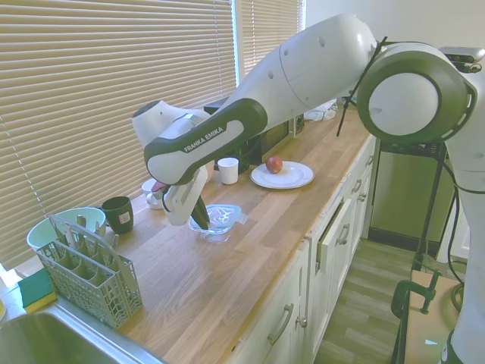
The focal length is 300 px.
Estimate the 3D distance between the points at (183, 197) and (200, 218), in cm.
11.2
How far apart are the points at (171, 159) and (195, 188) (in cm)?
23.7
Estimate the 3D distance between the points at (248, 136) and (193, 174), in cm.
13.6
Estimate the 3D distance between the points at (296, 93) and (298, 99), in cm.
0.9
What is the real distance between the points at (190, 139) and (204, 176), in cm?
31.7
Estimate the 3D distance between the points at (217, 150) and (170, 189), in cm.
22.7
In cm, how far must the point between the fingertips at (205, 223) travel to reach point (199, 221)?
2.3
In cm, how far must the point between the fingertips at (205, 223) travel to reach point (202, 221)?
2.5
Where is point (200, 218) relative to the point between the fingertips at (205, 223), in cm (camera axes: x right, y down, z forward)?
-1.0, -1.8, -3.2
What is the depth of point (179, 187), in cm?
68.0
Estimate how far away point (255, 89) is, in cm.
44.6
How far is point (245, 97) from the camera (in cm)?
44.8
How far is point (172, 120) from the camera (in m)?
0.603
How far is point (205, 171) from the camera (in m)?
0.810
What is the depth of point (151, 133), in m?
0.612
